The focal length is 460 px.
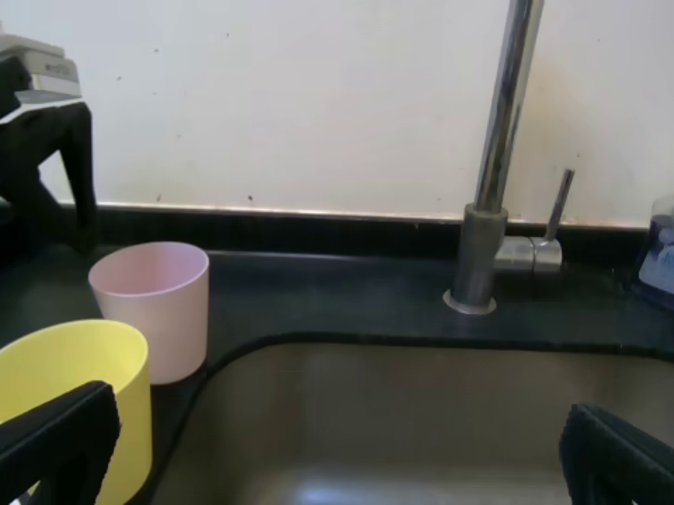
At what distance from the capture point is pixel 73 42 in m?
0.433

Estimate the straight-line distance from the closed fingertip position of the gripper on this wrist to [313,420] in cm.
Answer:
34.3

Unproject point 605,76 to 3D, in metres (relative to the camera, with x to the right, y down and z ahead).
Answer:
(0.255, -0.167, 0.434)

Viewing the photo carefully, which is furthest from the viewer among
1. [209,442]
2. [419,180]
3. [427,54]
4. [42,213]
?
[419,180]

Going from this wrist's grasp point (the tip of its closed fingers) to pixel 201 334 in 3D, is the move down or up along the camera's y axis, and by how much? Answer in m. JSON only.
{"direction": "down", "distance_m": 0.028}

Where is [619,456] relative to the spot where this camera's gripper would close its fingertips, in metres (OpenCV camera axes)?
(0.048, 0.004, -0.021)

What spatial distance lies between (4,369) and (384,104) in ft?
1.204

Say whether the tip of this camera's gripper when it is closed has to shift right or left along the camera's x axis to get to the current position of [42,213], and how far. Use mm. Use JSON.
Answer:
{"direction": "left", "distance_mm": 147}

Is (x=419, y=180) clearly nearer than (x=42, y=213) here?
No

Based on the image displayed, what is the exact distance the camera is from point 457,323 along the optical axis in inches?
15.75

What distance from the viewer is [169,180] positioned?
488 mm

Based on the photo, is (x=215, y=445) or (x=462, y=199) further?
(x=462, y=199)

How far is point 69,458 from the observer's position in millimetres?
80

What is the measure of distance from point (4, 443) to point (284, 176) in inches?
16.82

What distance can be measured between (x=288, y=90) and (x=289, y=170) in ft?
0.259

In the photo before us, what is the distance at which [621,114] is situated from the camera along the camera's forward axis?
0.448 meters

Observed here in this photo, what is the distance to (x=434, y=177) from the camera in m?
0.477

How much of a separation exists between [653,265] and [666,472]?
1.468ft

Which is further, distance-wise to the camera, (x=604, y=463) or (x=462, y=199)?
(x=462, y=199)

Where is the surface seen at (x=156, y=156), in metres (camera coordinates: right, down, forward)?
(-0.187, -0.100, 0.477)

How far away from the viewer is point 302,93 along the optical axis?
1.464 feet

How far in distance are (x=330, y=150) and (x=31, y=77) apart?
0.269 meters

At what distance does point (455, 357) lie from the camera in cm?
38.8

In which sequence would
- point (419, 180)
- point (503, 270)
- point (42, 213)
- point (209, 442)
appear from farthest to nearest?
point (419, 180) > point (503, 270) > point (209, 442) > point (42, 213)

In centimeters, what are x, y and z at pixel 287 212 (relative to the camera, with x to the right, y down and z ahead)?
(-5.3, -4.3, 49.1)

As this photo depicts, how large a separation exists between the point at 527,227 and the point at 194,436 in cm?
37.6

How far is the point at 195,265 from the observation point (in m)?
0.332
